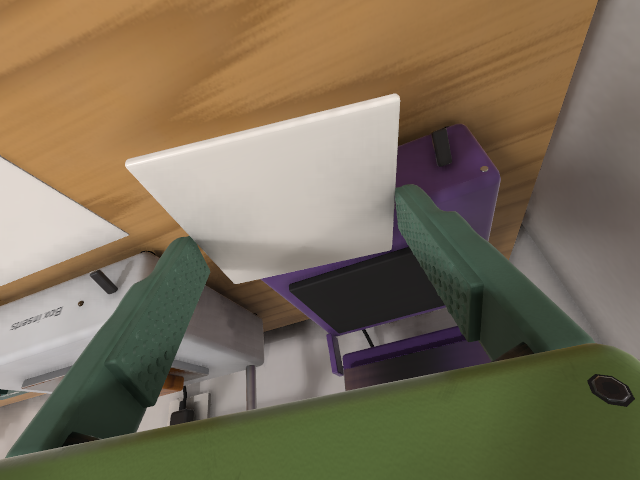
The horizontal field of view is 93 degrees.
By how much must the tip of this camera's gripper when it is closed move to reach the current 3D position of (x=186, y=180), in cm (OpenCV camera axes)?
(-3.8, -1.7, -3.5)

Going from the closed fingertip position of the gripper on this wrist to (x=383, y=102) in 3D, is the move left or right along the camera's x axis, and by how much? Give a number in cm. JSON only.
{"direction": "right", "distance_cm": 3.1}

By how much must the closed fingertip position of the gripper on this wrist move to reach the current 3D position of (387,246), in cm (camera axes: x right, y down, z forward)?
(4.9, 0.8, 2.5)

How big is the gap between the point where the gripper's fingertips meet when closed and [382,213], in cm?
4.1

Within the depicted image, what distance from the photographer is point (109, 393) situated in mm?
81

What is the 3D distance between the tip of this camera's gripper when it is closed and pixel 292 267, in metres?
0.035

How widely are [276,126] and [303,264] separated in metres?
0.089

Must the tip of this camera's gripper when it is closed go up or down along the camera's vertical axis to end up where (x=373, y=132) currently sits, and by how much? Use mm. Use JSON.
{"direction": "up", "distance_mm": 33}

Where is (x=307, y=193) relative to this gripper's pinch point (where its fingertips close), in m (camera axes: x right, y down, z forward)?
(0.006, -0.015, -0.020)

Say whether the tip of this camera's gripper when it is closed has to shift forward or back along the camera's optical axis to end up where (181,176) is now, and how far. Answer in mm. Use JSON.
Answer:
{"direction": "back", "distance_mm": 36}

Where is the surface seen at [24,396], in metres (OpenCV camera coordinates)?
(-0.646, 0.342, 0.664)

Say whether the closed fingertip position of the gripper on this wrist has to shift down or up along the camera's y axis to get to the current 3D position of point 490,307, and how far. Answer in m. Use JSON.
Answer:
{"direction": "down", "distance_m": 0.021}

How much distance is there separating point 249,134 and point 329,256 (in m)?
0.087

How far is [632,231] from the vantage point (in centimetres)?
29.0

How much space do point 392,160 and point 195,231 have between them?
0.089 meters

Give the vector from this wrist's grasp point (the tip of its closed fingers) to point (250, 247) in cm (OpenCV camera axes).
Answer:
(-2.4, 0.8, 0.5)

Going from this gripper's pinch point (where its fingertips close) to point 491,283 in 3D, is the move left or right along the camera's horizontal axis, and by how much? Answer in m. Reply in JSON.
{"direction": "right", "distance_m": 0.053}

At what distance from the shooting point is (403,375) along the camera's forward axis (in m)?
0.329

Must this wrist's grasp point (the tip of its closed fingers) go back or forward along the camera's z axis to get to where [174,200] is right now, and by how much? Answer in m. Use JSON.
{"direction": "back", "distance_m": 0.028}

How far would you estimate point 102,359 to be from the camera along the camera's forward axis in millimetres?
82
